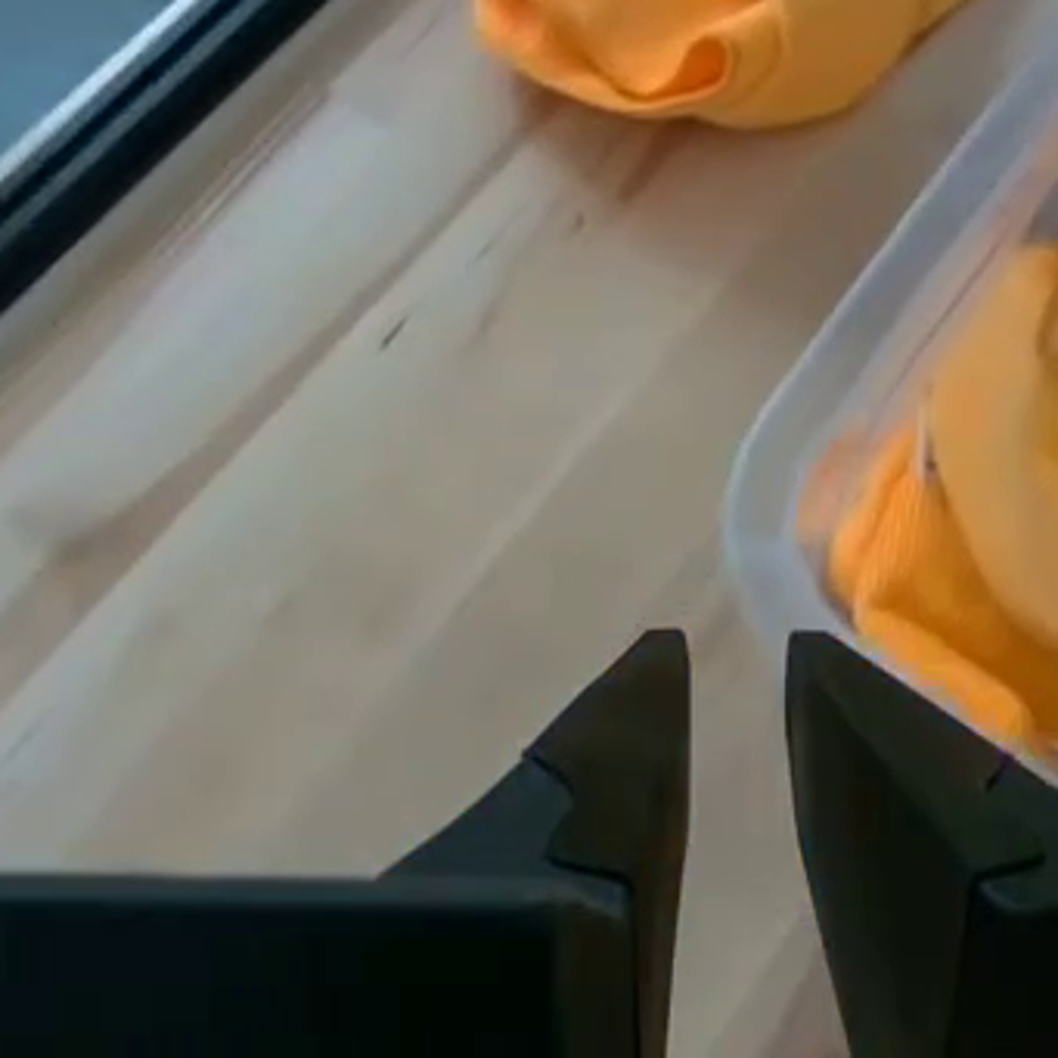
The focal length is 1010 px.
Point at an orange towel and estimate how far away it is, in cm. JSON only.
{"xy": [727, 32], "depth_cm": 30.1}
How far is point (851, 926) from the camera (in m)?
0.082
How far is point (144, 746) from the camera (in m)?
0.294
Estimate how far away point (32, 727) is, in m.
0.294
